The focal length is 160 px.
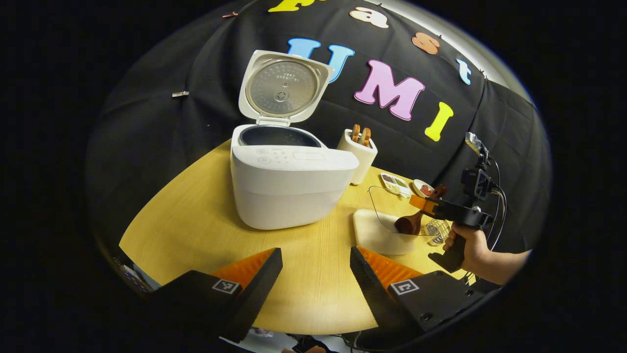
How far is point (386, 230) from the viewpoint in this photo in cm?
38.5

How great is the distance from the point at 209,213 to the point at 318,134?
645mm

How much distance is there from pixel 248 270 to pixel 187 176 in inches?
17.09

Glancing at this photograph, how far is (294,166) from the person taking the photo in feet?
0.72

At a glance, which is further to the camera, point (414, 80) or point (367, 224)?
point (414, 80)

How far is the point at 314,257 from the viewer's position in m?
0.29

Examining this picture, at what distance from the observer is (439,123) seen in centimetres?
66.3

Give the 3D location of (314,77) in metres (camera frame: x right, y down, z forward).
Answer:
(0.000, -0.331, 0.360)

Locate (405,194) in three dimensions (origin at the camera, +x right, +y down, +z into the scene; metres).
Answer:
(0.404, 0.077, 0.610)

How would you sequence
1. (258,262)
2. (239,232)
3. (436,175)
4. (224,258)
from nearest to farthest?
(258,262) < (224,258) < (239,232) < (436,175)

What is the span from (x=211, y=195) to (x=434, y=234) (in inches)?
27.38

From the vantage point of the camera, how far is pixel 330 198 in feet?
0.99

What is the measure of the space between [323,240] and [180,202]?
14.57 inches

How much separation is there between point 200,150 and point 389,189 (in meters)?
1.02

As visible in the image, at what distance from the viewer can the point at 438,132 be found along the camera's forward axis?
69.8 centimetres

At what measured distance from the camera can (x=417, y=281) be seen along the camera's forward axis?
63mm

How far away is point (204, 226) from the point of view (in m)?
0.26

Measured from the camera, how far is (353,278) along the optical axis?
10.17 inches

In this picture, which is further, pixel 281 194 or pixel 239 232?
pixel 239 232

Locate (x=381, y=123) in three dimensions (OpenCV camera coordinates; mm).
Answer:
(353, -332, 720)

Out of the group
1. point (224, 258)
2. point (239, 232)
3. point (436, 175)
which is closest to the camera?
point (224, 258)

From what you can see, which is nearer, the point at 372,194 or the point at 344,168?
the point at 344,168

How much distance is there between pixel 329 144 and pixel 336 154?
21.58 inches
